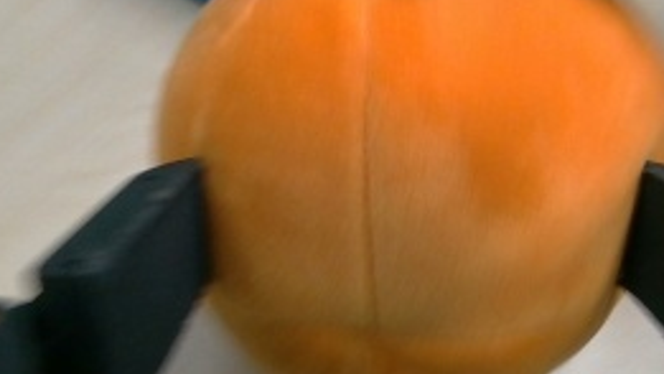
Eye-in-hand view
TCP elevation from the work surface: 0.073 m.
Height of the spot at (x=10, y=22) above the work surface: 0.000 m.
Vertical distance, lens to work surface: 0.161 m.
